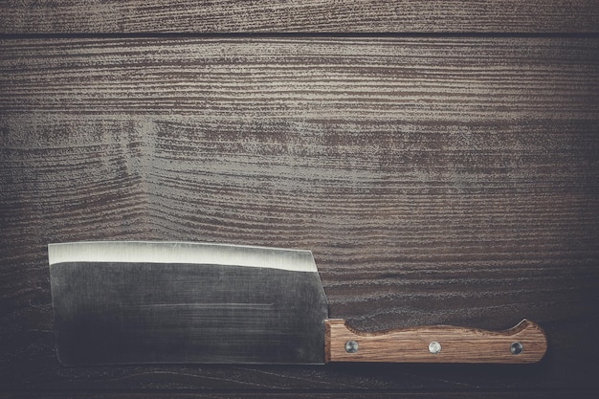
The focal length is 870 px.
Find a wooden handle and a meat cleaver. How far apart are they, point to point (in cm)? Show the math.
Wooden handle: at (435, 343), depth ≈ 50.9 cm
Meat cleaver: at (232, 310), depth ≈ 51.2 cm
Difference across the image ≈ 12.1 cm
Depth difference = 51.2 − 50.9 = 0.3 cm
Distance = √(difference across the image² + depth difference²) = √(12.1² + 0.3²) = 12.1 cm
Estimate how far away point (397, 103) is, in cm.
52.5
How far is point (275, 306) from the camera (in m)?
0.51
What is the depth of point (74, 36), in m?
0.52
